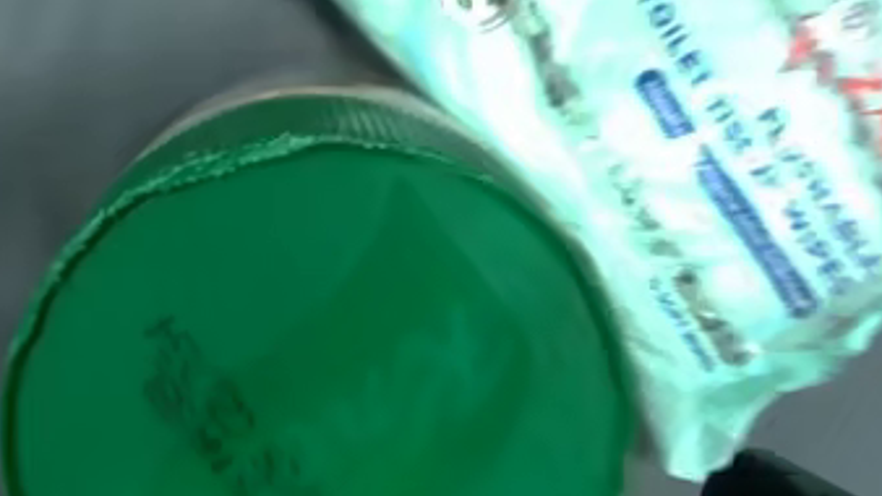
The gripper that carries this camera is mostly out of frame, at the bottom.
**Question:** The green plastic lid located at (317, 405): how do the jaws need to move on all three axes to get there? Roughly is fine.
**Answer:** right: 1 mm, then up: 16 mm, then back: 4 mm

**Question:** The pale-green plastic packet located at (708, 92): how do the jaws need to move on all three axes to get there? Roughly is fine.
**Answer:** right: 63 mm, then up: 27 mm, then forward: 58 mm

